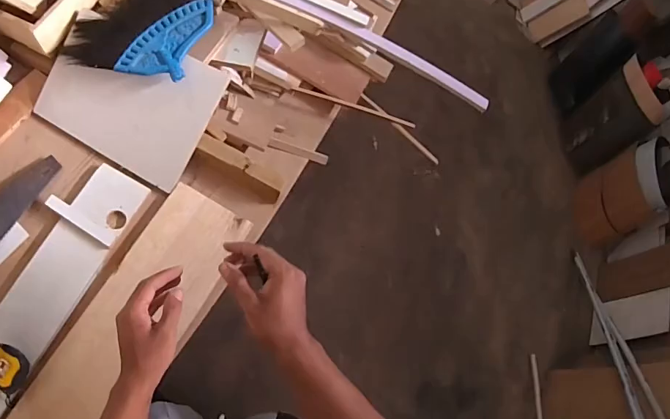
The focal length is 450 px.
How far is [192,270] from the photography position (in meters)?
0.761

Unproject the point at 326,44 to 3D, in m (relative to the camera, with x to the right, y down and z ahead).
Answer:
(-0.007, -0.377, 0.998)

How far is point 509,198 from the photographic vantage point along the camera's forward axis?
6.674 feet

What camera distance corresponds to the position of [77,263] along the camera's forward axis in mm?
692

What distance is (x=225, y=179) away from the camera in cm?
85.0

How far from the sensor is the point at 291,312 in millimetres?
521

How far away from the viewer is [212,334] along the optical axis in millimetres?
1356

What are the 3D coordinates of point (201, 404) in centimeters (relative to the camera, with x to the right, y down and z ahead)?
(-40.1, 66.7, 137.0)

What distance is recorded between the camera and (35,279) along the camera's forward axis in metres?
0.650

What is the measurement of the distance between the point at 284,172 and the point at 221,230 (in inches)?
6.67

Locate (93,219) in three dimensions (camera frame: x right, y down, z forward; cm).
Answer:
(-42.6, 2.4, 72.1)

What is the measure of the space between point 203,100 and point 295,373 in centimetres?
52.2

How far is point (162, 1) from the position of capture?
766 mm

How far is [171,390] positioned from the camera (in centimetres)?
131.1

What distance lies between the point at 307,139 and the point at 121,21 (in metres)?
0.463
